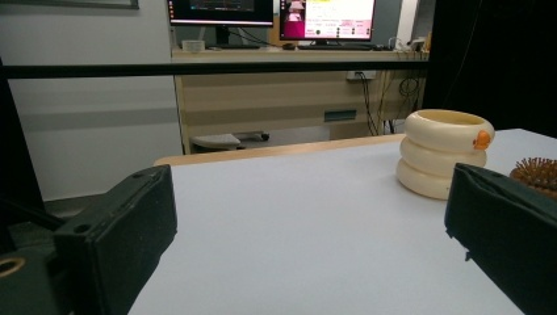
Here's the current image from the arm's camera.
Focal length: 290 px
Of pixel (117, 246) and the cup near (444, 152), which sits deeper in the scene? The cup near (444, 152)
Of pixel (369, 91) and pixel (352, 162), which sits deeper in the scene? Pixel (369, 91)
Of pixel (83, 105) and pixel (192, 226), which sits deeper in the scene? Pixel (83, 105)
